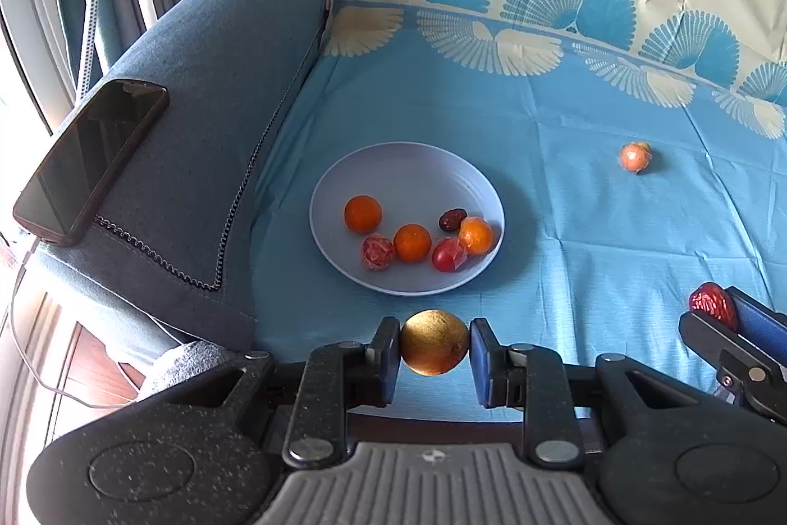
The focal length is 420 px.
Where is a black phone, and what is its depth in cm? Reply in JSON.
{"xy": [90, 161], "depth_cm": 22.8}
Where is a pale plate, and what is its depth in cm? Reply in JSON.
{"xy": [393, 172], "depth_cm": 46.6}
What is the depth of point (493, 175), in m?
0.502
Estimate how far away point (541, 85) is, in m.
0.636
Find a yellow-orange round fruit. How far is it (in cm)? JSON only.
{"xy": [434, 342], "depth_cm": 13.4}
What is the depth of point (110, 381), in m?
0.719
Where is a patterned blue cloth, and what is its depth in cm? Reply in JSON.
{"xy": [618, 245], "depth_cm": 45.5}
